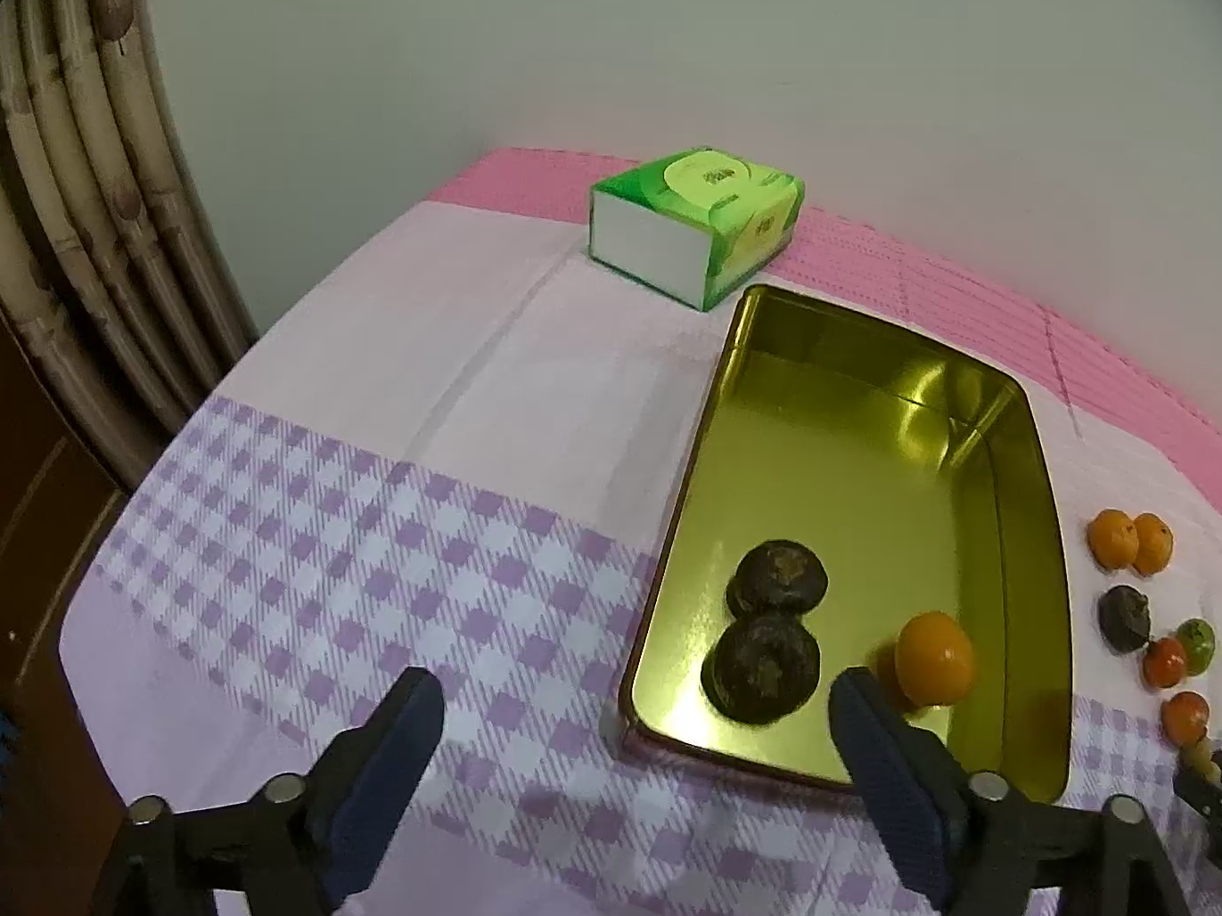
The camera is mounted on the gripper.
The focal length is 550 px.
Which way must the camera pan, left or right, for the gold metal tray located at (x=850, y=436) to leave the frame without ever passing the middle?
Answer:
left
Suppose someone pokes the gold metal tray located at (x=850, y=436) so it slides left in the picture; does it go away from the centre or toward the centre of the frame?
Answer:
toward the centre
